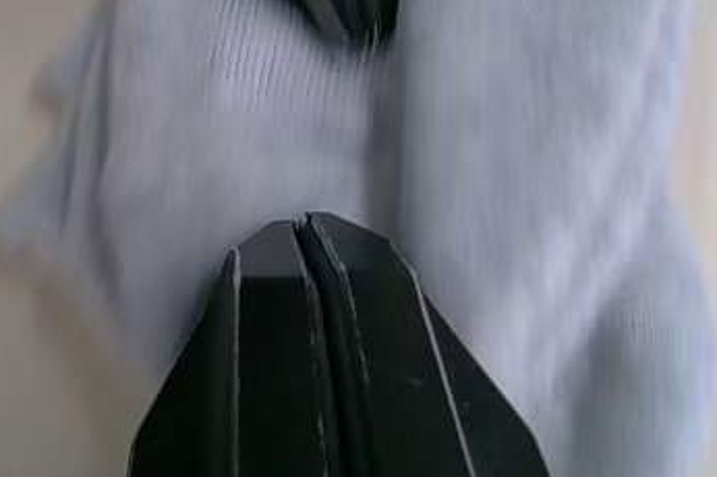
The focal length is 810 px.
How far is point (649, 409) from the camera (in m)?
0.092
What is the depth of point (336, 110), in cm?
11.0
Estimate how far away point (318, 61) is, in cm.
11.2
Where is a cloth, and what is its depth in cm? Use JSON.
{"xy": [498, 139], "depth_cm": 10.1}
